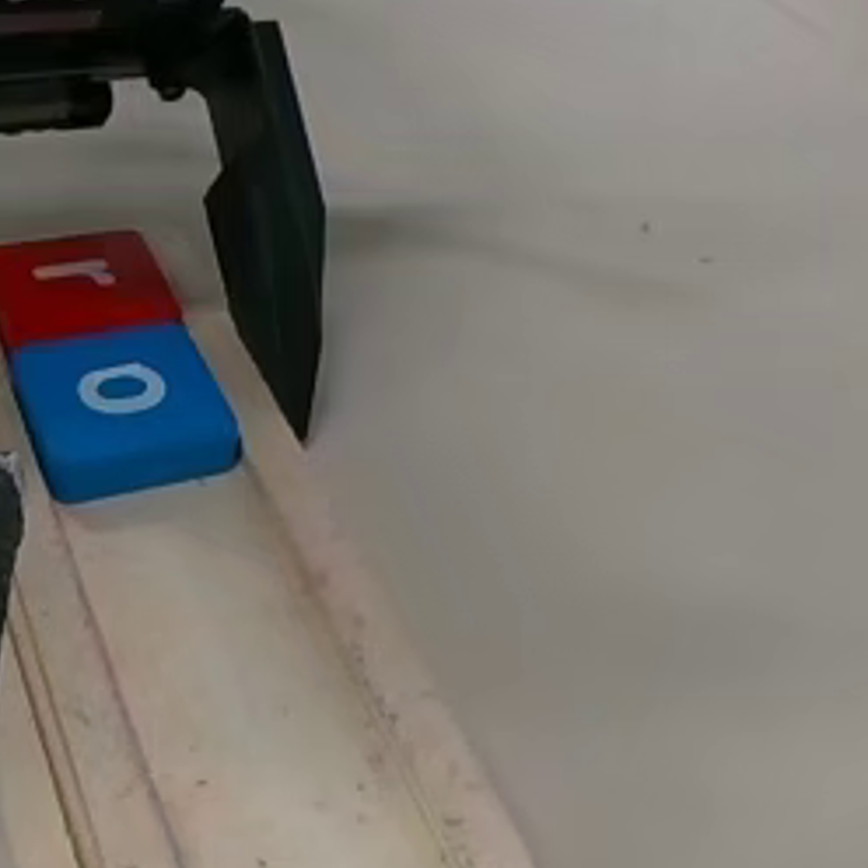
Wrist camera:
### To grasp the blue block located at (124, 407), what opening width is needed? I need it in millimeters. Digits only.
32

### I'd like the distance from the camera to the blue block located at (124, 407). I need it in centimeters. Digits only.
22.6

